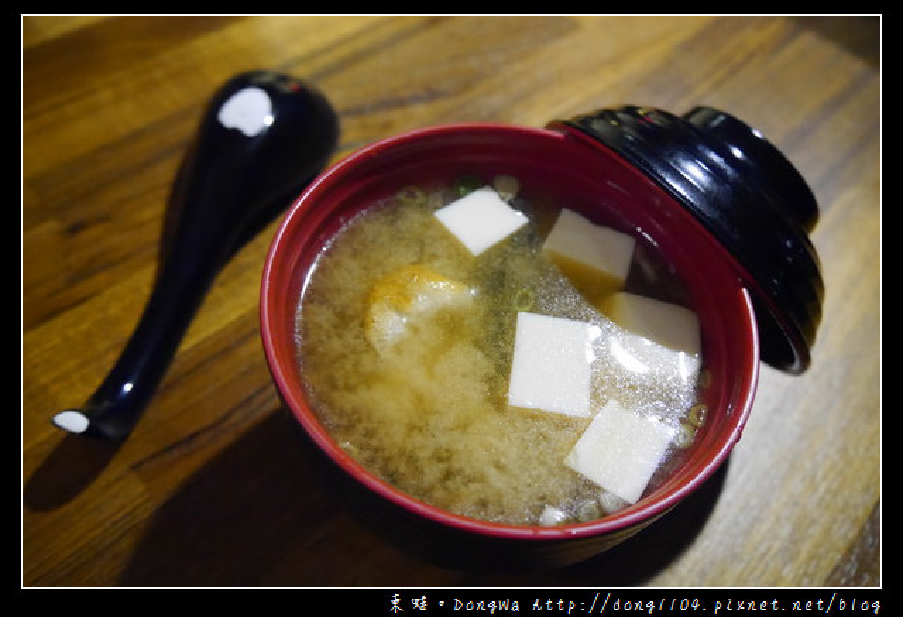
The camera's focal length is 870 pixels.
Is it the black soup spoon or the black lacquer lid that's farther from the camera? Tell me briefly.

the black soup spoon

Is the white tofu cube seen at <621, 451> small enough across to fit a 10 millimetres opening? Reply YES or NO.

NO

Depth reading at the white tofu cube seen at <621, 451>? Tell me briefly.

Roughly 196 millimetres.

